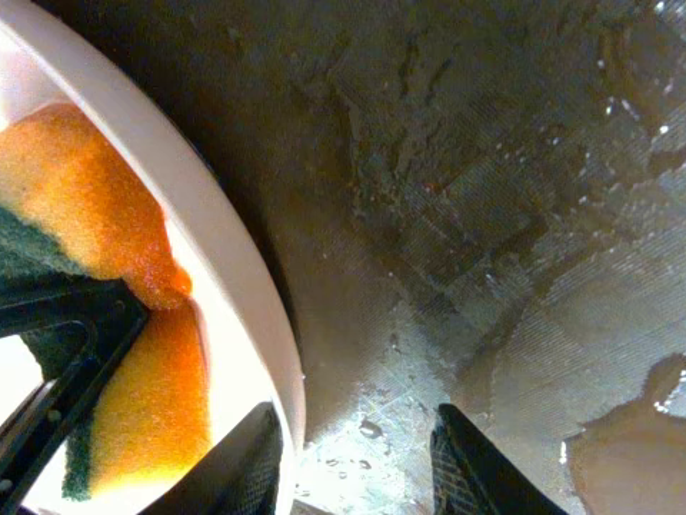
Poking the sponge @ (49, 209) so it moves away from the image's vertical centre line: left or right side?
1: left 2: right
2
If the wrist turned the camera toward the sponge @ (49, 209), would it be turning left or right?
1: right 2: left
2
